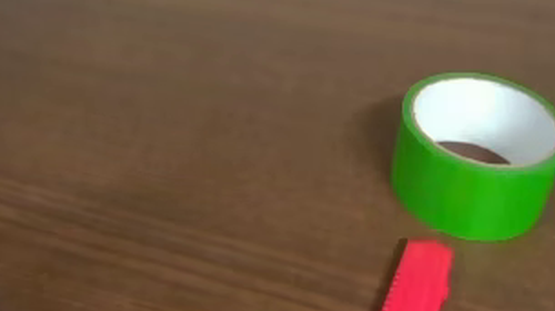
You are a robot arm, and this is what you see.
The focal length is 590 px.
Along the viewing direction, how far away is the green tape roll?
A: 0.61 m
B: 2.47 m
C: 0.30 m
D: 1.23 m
C

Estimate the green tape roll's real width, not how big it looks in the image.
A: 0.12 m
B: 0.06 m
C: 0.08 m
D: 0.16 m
C

